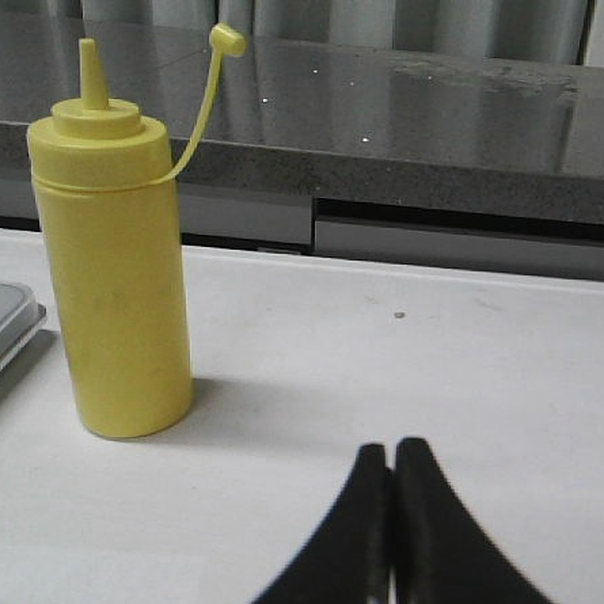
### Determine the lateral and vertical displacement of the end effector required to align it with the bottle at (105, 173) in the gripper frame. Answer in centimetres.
13.1 centimetres left; 2.3 centimetres up

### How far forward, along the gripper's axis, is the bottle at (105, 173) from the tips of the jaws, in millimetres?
200 millimetres

